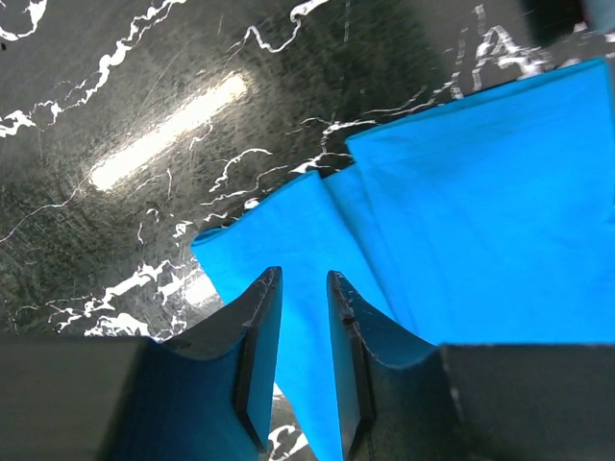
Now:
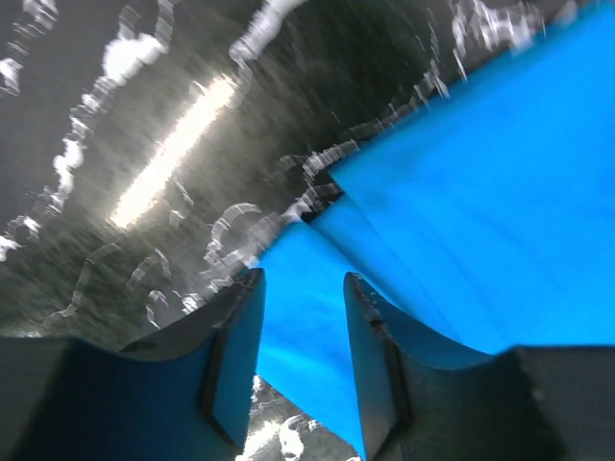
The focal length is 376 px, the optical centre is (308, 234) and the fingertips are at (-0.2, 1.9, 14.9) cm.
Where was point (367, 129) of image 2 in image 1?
[388, 114]
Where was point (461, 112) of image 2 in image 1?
[469, 122]
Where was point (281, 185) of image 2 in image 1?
[299, 142]
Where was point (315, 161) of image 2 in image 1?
[336, 130]
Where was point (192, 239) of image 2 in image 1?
[204, 169]
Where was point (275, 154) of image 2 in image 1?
[302, 112]
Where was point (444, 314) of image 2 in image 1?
[409, 298]
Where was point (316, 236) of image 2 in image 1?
[322, 192]
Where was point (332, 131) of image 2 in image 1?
[357, 105]
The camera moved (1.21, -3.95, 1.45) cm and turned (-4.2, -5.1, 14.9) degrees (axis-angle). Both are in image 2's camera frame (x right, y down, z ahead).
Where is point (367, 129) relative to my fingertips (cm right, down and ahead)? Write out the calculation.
In image 1: (388, 114)
Lens distortion: small
With the camera's turn undone = (388, 114) rotated by (4.2, 5.1, -14.9) degrees = (387, 58)
Disparity in y = 58 − 129 = -71 px
Pixels from centre = 58 − 234 = -176 px
Depth = (focal length × move down − pixels from centre × move ahead) / disparity = (376 × (-3.95) − (-176) × 1.45) / (-71) = (-1485.2 − (-255.2)) / (-71) = -1230 / (-71) = 17.3 cm
Right of the camera = (x − centre x) × depth / focal length = (367 − 308) × 17.3 / 376 = 2.7 cm
Down from the camera = (y − centre y) × depth / focal length = (129 − 234) × 17.3 / 376 = -4.8 cm
Offset = (right, down, depth) − fingertips = (2.7, -4.8, 17.3) − (-0.2, 1.9, 14.9) = (2.9, -6.7, 2.4) cm
Between the fingers? no
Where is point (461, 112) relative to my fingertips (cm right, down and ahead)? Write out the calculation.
In image 1: (469, 122)
Lens distortion: small
With the camera's turn undone = (469, 122) rotated by (4.2, 5.1, -14.9) degrees = (474, 41)
Disparity in y = 41 − 112 = -71 px
Pixels from centre = 41 − 234 = -193 px
Depth = (focal length × move down − pixels from centre × move ahead) / disparity = (376 × (-3.95) − (-193) × 1.45) / (-71) = (-1485.2 − (-279.85)) / (-71) = -1205.35 / (-71) = 17.0 cm
Right of the camera = (x − centre x) × depth / focal length = (461 − 308) × 17.0 / 376 = 6.9 cm
Down from the camera = (y − centre y) × depth / focal length = (112 − 234) × 17.0 / 376 = -5.5 cm
Offset = (right, down, depth) − fingertips = (6.9, -5.5, 17.0) − (-0.2, 1.9, 14.9) = (7.1, -7.4, 2.1) cm
Between the fingers? no
